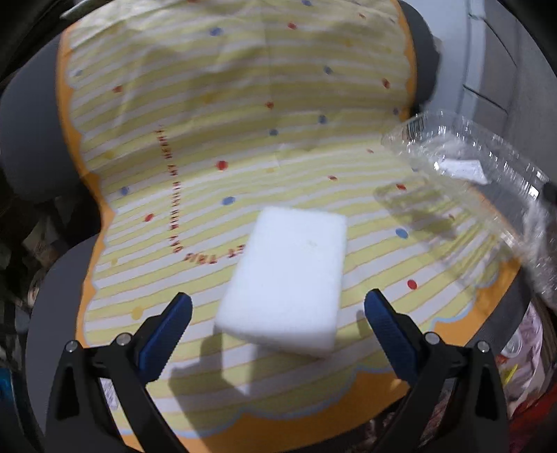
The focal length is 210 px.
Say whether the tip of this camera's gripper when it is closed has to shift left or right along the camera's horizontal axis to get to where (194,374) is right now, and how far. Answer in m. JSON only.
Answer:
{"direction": "left", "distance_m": 0.058}

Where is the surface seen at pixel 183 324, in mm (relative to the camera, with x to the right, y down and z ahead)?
(-48, 45, 95)

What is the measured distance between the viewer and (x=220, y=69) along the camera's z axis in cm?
20.1

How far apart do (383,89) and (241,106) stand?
9.77 inches

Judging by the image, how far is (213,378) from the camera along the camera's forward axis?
11.8cm

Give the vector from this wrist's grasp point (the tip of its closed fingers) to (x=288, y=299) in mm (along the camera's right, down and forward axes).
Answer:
(6, 2, -9)

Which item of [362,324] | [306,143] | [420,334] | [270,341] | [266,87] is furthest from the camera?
[306,143]

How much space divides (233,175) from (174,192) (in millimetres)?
88

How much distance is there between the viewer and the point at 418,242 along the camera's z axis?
180 millimetres

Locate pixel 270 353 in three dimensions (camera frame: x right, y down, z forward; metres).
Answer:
(-0.005, 0.077, 0.126)

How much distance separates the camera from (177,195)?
0.895ft

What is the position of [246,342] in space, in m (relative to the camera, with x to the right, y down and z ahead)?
(-0.021, 0.073, 0.134)

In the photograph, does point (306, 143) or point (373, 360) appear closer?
point (373, 360)

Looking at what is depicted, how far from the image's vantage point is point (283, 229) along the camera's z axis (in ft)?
0.506

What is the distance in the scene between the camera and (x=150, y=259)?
19.8 centimetres

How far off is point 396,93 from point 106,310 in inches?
21.05

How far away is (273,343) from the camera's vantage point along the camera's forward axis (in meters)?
0.112

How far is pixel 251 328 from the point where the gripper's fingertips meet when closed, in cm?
2.9

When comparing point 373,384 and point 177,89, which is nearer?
point 373,384

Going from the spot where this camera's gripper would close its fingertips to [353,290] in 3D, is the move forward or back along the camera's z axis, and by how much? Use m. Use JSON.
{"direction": "forward", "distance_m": 0.022}

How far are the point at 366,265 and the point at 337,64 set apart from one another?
0.283m

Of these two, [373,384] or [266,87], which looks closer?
[373,384]

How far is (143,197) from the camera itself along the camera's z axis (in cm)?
27.8

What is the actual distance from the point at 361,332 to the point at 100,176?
36.7 cm

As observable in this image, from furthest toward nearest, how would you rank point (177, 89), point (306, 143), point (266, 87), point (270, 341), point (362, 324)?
point (306, 143) → point (266, 87) → point (177, 89) → point (362, 324) → point (270, 341)

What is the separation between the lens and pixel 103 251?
0.217m

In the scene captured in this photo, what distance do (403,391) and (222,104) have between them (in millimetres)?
344
